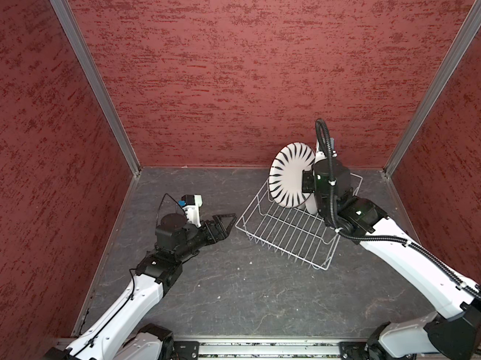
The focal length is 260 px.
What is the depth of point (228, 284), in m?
0.890
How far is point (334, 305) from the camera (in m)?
0.853
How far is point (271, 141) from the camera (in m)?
1.157
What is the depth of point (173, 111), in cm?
104.6
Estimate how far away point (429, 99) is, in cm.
99.2
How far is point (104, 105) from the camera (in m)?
1.007
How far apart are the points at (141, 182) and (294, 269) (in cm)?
77.1
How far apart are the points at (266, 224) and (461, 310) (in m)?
0.671
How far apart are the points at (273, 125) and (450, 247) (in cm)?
77.7
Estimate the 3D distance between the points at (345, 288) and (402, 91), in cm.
75.2
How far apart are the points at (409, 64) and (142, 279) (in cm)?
106.3
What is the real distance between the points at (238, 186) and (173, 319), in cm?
59.0
